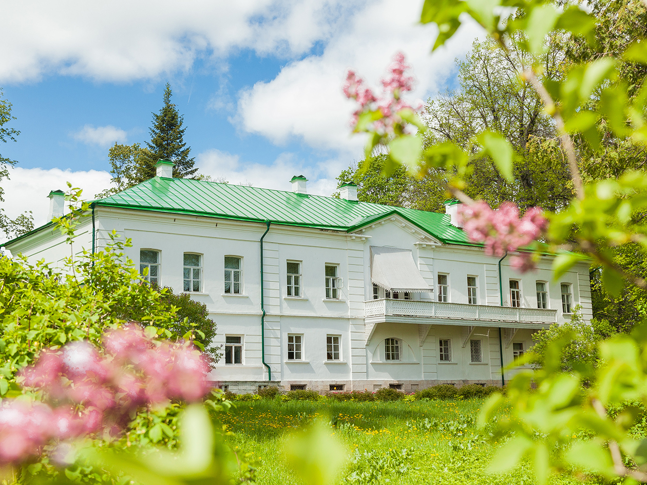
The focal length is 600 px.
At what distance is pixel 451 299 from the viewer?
30.3m

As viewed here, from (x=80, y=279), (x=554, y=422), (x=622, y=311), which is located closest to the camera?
(x=554, y=422)

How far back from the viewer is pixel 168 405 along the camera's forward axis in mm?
3419

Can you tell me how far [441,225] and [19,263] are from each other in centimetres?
2861

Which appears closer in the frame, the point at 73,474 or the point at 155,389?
the point at 73,474

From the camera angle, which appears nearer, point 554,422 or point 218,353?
point 554,422

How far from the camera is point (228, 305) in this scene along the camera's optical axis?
956 inches

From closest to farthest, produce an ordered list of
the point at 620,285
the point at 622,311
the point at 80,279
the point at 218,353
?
1. the point at 620,285
2. the point at 80,279
3. the point at 218,353
4. the point at 622,311

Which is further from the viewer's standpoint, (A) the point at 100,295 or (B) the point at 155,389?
(A) the point at 100,295

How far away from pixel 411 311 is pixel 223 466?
2696 centimetres

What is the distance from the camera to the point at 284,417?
1499 cm

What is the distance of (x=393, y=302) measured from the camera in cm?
2685

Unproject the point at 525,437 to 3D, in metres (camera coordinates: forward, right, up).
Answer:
(1.18, 0.40, -0.38)

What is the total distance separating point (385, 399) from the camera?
80.8ft

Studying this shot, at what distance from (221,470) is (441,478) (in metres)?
9.07

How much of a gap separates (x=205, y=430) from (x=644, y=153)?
49.3 ft

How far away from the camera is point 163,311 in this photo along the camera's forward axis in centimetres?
589

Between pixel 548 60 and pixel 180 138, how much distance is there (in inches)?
1292

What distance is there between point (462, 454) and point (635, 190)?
9877 millimetres

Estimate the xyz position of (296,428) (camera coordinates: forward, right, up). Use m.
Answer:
(0.67, -0.03, -0.21)

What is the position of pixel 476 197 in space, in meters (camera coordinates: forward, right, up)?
(34.32, 8.78, 2.56)

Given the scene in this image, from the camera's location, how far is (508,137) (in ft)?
120

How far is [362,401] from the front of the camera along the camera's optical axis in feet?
76.2
